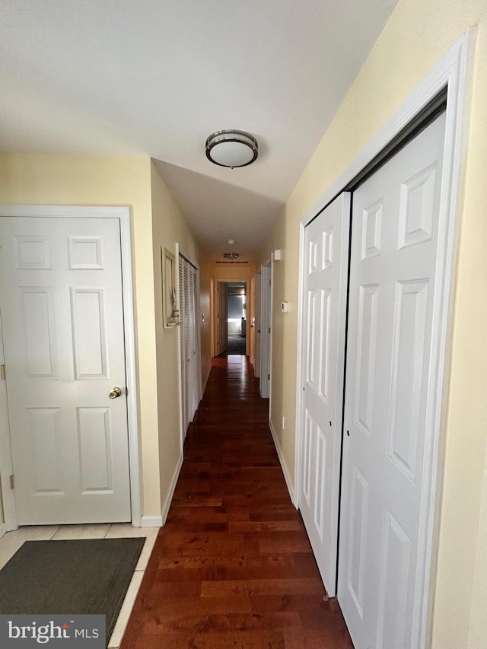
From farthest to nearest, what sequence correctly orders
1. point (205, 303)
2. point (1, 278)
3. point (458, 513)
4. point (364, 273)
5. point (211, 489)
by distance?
point (205, 303) → point (211, 489) → point (1, 278) → point (364, 273) → point (458, 513)

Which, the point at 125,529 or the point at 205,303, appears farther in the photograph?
the point at 205,303

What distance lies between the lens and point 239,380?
16.7ft

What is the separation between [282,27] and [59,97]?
0.94 m

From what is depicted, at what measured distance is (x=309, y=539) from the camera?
64.9 inches

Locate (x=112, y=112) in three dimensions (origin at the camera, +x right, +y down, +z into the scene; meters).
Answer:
(-0.59, -0.96, 1.20)

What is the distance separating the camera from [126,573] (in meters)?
1.45

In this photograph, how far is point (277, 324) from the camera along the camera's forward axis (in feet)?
9.16

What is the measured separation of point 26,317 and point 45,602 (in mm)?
1493

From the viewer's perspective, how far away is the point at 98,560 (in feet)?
4.99

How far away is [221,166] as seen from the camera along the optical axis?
160 cm

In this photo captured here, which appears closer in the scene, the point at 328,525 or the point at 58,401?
the point at 328,525

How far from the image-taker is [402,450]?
814mm

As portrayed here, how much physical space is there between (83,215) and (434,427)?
1928 millimetres

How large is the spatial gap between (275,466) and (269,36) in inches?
107

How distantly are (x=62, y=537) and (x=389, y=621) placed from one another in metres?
1.85

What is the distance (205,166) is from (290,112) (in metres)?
0.65

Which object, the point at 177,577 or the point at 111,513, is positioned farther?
the point at 111,513

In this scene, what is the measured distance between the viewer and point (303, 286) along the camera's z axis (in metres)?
1.78

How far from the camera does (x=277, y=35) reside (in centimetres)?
84

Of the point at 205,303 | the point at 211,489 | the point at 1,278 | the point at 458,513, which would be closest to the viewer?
the point at 458,513

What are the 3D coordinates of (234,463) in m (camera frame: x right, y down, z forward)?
(-0.08, 1.29, 2.45)

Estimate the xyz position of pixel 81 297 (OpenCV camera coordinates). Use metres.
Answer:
(-1.01, -0.17, 1.64)
